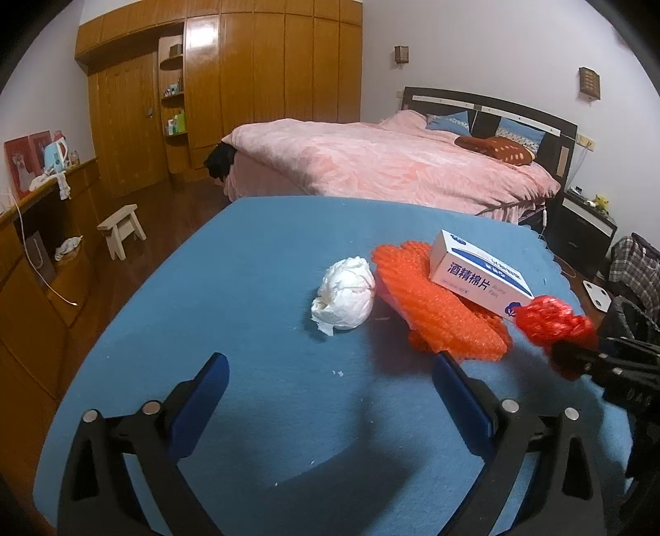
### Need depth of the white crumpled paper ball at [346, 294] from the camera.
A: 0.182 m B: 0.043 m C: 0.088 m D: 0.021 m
A

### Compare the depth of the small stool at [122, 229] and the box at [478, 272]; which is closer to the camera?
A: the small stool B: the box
B

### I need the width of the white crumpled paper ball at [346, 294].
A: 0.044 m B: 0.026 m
A

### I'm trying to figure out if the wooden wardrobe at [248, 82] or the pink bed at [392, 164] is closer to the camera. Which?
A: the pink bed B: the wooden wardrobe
A

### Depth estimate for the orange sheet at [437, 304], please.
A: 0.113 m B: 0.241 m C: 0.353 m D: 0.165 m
D

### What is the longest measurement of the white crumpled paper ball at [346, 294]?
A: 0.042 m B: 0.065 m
B

